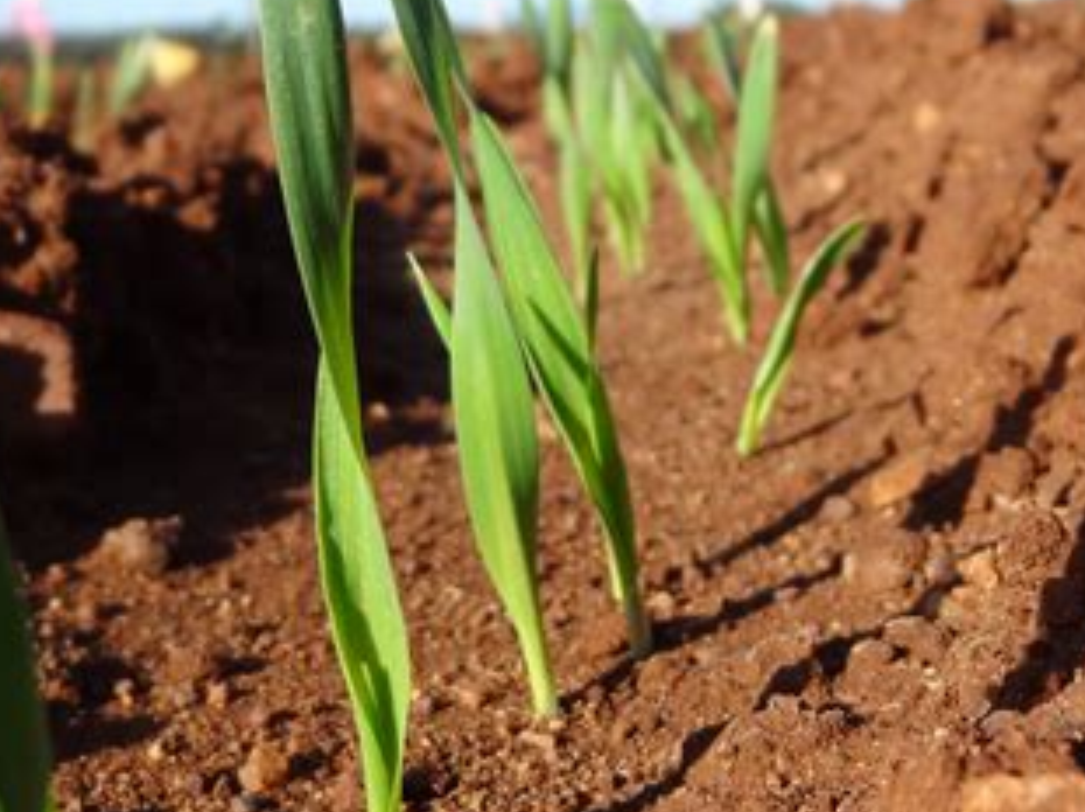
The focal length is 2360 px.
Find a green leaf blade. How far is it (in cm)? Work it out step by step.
Location: (498, 446)
Edges: (463, 197), (540, 715)
Span in the image = sqrt((540 - 463)^2 + (715 - 197)^2) = 524 px
True span: about 6.3 cm
Distance = focal length * true span / span in the image = 2360 * 6.3 / 524 = 28.4 cm
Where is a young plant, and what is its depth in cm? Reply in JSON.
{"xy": [334, 421], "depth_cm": 24.9}
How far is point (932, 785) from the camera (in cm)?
23.7
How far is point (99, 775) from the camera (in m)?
0.30
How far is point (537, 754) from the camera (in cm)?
29.3
